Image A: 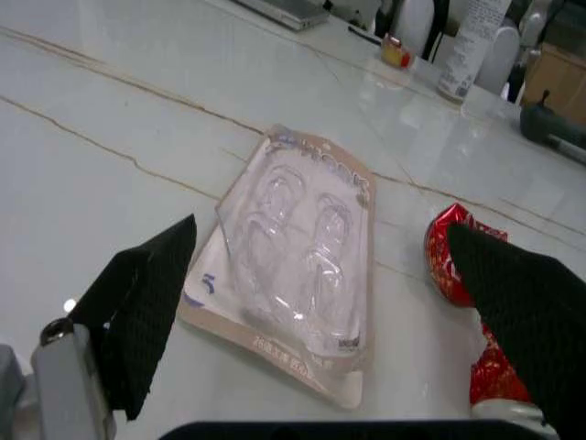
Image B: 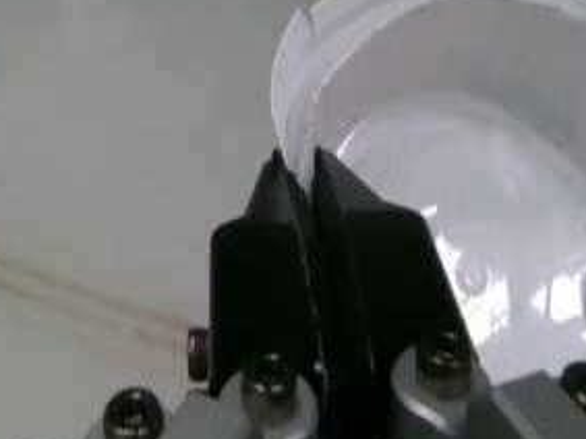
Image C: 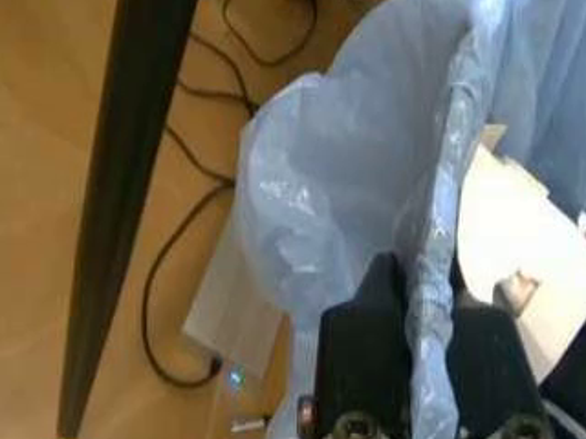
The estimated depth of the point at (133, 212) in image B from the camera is 32.5 cm.
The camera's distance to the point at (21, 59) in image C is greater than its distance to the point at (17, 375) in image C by 22.2 cm.
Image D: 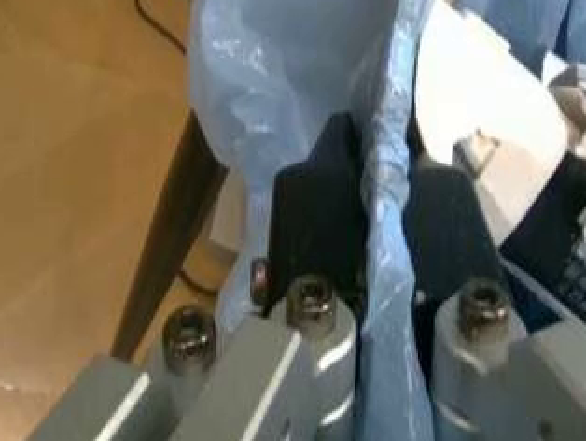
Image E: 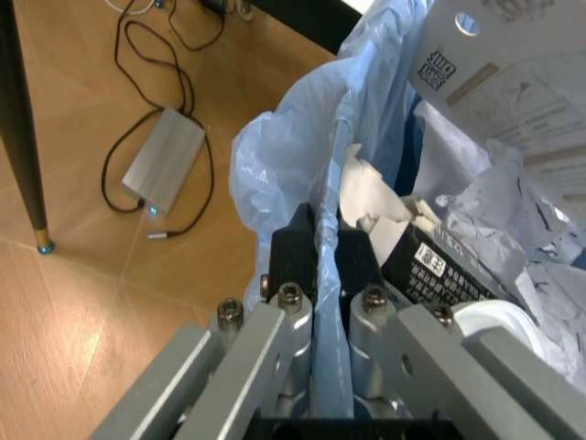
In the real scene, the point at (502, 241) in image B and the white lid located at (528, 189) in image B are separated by 1.4 cm, point to point.
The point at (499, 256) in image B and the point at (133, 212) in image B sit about 20.2 cm from each other.
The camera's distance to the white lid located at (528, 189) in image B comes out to 17.6 cm.
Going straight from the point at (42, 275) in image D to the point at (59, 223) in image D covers 6.4 cm.
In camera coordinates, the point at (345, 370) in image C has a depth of 10.6 cm.
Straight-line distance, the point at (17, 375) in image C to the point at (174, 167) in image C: 36.1 cm.
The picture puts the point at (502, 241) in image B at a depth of 17.2 cm.
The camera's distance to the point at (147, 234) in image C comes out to 100.8 cm.
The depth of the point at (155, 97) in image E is 99.1 cm.
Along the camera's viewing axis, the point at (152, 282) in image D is 62.7 cm out.
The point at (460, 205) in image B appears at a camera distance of 17.2 cm.
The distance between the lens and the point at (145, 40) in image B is 44.6 cm.
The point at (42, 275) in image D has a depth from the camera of 86.9 cm.
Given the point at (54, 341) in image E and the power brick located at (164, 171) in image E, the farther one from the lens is the power brick located at (164, 171) in image E.
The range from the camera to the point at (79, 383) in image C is 66.4 cm.
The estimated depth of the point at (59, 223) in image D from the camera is 90.0 cm.
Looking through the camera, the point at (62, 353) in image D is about 84.5 cm away.
